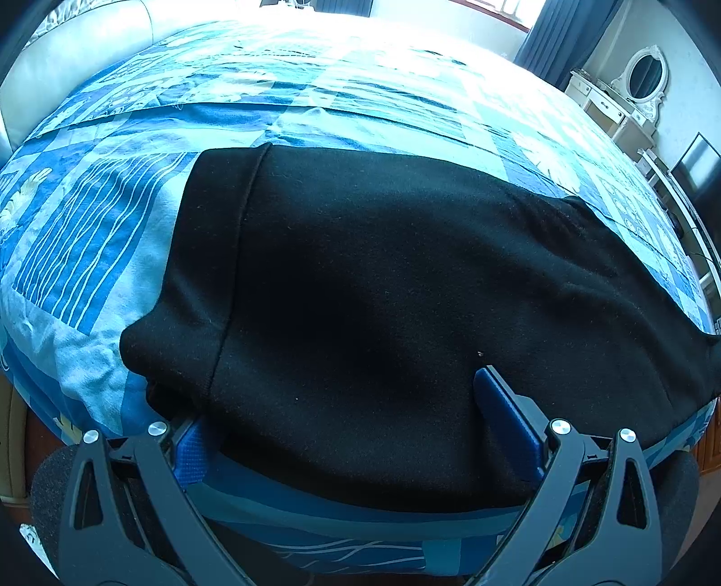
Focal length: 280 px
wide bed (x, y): [315, 90]
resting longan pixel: Not in frame.
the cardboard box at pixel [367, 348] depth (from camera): Not in view.
